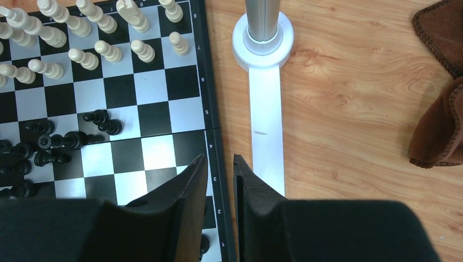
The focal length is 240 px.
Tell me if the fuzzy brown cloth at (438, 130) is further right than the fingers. yep
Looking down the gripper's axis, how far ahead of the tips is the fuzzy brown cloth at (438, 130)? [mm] 57
